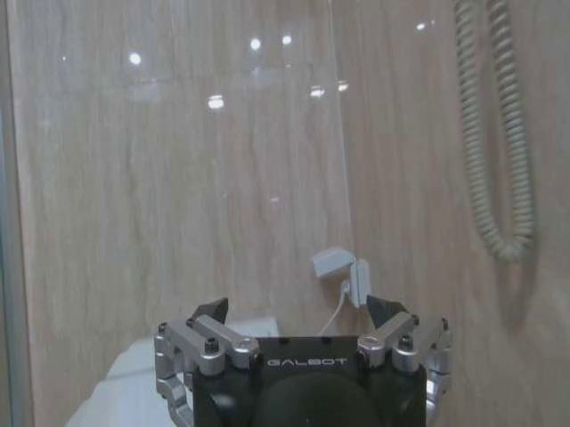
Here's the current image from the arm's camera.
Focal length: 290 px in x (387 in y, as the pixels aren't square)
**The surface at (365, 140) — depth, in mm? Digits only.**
684

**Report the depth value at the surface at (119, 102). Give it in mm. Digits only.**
872

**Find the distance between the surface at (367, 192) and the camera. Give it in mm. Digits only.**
687

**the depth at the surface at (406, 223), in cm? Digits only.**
49.9

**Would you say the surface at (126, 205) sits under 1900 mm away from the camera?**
yes

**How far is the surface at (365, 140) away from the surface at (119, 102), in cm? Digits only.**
73.5

